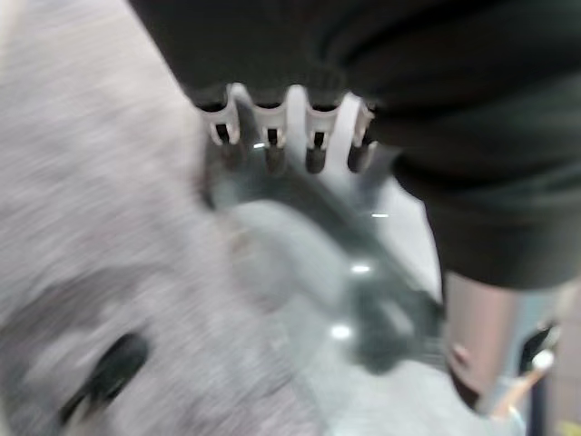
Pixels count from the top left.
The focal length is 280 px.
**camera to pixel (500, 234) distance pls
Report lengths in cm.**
Roughly 6.7 cm

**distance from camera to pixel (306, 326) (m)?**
Roughly 0.751 m

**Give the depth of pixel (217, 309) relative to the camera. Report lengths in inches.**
Roughly 25.7 in

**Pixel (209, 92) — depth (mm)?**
Roughly 94 mm

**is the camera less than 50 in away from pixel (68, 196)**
Yes

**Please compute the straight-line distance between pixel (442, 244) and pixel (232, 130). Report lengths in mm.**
Roughly 106 mm

